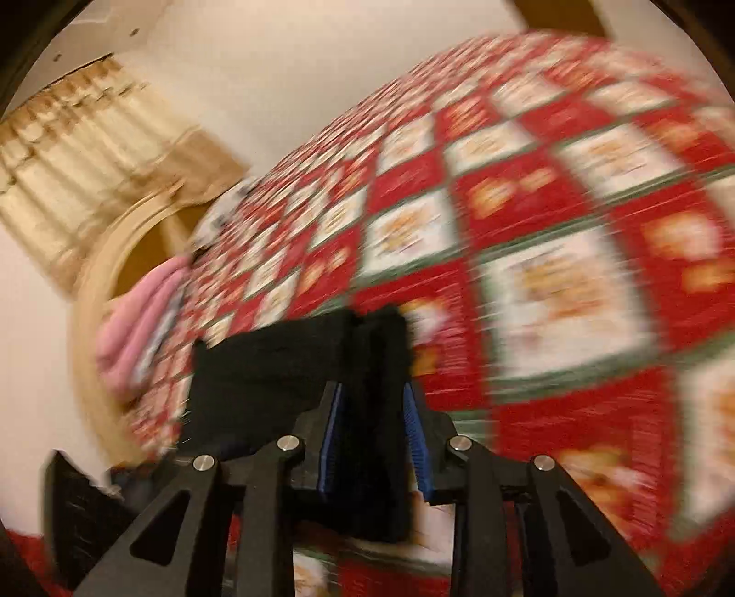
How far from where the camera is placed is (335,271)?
25.5cm

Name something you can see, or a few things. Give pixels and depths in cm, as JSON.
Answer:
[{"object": "patchwork bedspread", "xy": [542, 239], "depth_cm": 14.0}]

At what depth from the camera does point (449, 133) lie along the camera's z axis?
0.939 feet

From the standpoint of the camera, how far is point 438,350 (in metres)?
0.153

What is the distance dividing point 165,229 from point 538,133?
66.46 inches

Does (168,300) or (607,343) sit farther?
(168,300)

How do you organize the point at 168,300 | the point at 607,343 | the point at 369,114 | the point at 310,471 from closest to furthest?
the point at 310,471 → the point at 607,343 → the point at 369,114 → the point at 168,300

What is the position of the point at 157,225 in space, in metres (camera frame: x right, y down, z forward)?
(-1.180, -0.501, 1.172)

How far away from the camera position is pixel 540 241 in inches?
5.52

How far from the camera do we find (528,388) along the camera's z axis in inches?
4.39

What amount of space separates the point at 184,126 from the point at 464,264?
2.236 metres

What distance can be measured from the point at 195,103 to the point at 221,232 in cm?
162.1

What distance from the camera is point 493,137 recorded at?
0.225m

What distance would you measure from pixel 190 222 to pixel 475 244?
1.725 metres

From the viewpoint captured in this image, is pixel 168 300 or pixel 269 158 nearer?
pixel 168 300

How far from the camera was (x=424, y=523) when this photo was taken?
0.111m

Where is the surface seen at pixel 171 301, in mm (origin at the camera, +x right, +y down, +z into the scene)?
(-746, -52, 863)

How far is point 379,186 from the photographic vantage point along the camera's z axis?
0.304m
